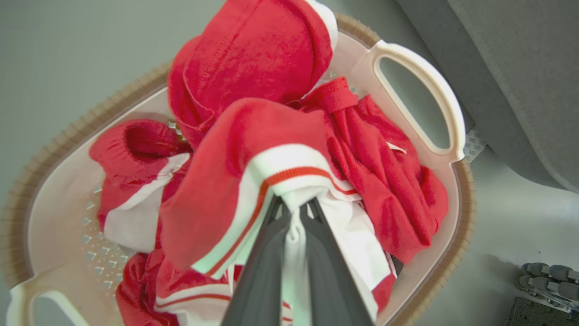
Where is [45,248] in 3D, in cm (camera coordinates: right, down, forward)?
(-15.4, 4.8, 13.0)

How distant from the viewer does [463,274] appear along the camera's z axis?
34.4 centimetres

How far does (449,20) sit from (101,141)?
1.246 ft

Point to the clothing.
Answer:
(253, 136)

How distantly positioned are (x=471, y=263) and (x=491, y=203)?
0.359ft

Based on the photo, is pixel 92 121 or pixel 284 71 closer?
pixel 92 121

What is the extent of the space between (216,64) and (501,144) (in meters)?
0.392

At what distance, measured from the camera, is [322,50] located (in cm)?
17.1

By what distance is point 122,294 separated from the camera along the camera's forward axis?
16.3 centimetres

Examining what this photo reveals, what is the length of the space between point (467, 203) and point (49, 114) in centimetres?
46.0

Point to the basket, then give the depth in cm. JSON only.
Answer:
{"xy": [49, 213], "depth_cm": 13.5}

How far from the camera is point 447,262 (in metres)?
0.164

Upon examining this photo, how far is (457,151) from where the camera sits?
170 mm

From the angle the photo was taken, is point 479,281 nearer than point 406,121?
No

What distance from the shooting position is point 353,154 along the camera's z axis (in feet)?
0.479

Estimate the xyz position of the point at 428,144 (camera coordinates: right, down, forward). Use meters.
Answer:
(0.119, -0.025, 0.187)

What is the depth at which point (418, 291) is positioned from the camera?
0.529 feet

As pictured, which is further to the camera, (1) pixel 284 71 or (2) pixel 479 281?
(2) pixel 479 281

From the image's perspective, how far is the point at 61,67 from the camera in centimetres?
26.6
